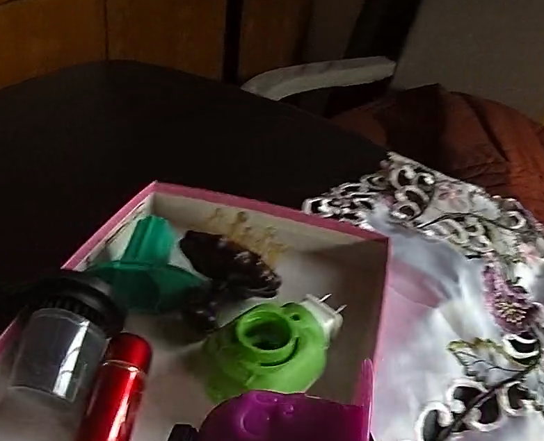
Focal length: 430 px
Q1. Is the spot at (110, 409) further back in the scene than the spot at (13, 223)?
A1. no

Q2. Range to the spot at (4, 73)? A rough figure will do.
A2. Close to 758mm.

Q3. Find the depth of the spot at (239, 267). A rough figure will do.
A3. It's roughly 230mm from the lens.

Q4. Please determine how far apart the spot at (110, 409) and the spot at (239, 267) are. A rough figure will do.
A4. About 100mm apart.

Q5. Next: depth of the spot at (83, 106) minus depth of the spot at (229, 359). A rough figure will do.
A5. The spot at (83, 106) is 375mm farther back.

Q6. Checking: how far is the spot at (44, 426) from my camera right now? A rough figure will do.
A6. Close to 179mm.

